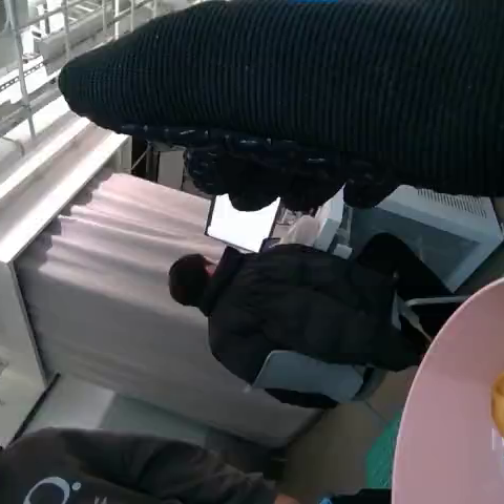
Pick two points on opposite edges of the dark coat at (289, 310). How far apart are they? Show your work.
Real span: about 55.9 cm
Endpoints: (209, 318), (392, 302)
Span in the image = sqrt((392 - 209)^2 + (318 - 302)^2) = 184 px
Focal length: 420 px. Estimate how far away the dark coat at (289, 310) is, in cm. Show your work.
Distance from the camera = focal length * real span / span in the image = 420 * 55.9 / 184 = 127.6 cm
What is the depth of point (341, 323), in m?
1.179
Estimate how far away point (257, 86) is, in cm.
7.4
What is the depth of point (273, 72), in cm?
7.2
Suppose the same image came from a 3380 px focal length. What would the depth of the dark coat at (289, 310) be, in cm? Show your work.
Distance from the camera = focal length * real span / span in the image = 3380 * 55.9 / 184 = 1026.9 cm
